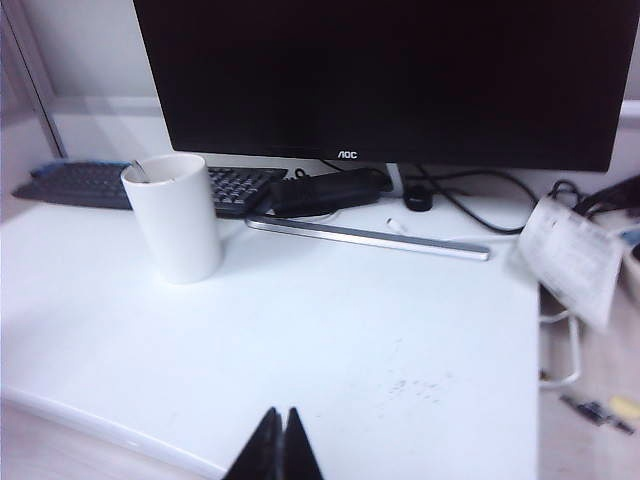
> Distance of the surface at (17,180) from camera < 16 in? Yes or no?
No
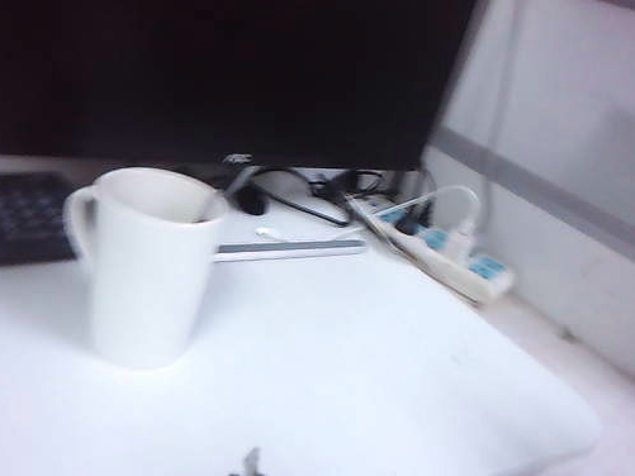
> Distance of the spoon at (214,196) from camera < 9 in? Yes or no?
No
